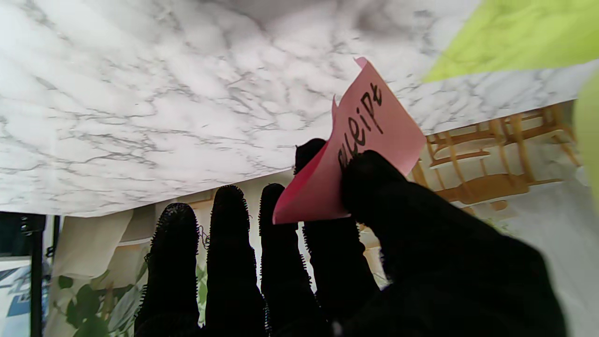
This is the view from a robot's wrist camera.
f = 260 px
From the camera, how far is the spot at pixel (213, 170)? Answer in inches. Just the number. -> 17
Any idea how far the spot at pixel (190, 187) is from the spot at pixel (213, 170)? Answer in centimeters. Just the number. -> 10
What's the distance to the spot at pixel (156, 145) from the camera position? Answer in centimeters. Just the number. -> 30
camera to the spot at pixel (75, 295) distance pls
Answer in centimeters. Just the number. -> 51
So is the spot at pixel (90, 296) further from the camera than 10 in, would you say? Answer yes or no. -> yes
